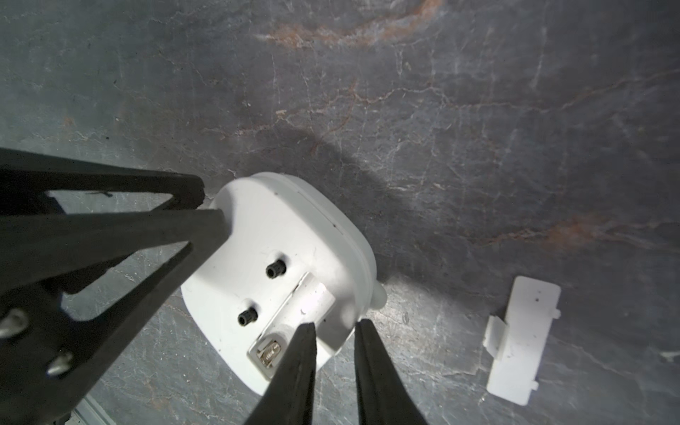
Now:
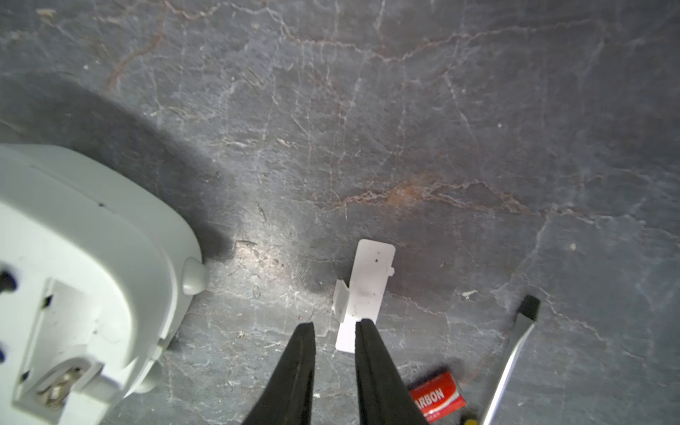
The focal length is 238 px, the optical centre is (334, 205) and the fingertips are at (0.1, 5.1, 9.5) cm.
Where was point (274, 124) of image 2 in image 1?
[431, 171]
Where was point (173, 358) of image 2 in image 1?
[326, 368]
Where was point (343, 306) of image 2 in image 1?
[499, 344]
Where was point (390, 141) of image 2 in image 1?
[550, 181]
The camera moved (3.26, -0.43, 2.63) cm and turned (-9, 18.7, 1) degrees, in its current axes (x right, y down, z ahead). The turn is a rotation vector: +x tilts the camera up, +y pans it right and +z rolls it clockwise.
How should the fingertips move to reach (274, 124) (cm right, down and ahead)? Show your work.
In image 1: (431, 171)
Lens distortion: small
Without the rotation = (431, 171) rotated by (9, -18.7, -1) degrees = (349, 134)
Parallax in x = 349 − 274 = 75 px
Pixels from centre = 349 − 334 = 15 px
Depth = (focal length × move right − pixels from centre × move ahead) / parallax = (238 × 3.26 − 15 × 2.63) / 75 = (775.88 − 39.45) / 75 = 736.43 / 75 = 9.8 cm
Right of the camera ≈ -2.5 cm
Down from the camera ≈ -3.1 cm
Offset = (right, down, depth) − fingertips = (-2.5, -3.1, 9.8) − (0.1, 5.1, 9.5) = (-2.6, -8.2, 0.3) cm
Between the fingers? no
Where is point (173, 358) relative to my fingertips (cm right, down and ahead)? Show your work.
In image 1: (326, 368)
Lens distortion: small
Without the rotation = (326, 368) rotated by (9, -18.7, -1) degrees = (251, 327)
Parallax in x = 251 − 173 = 78 px
Pixels from centre = 251 − 334 = -83 px
Depth = (focal length × move right − pixels from centre × move ahead) / parallax = (238 × 3.26 − (-83) × 2.63) / 78 = (775.88 − (-218.29)) / 78 = 994.17 / 78 = 12.7 cm
Right of the camera ≈ -8.7 cm
Down from the camera ≈ 7.6 cm
Offset = (right, down, depth) − fingertips = (-8.7, 7.6, 12.7) − (0.1, 5.1, 9.5) = (-8.8, 2.5, 3.2) cm
Between the fingers? no
